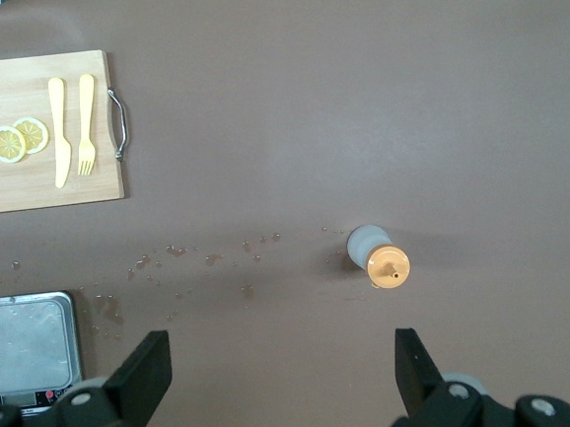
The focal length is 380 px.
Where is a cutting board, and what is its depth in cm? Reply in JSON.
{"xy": [23, 184], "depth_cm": 61.0}
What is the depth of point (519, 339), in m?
0.636
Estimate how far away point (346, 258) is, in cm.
63.2
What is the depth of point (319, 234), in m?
0.631
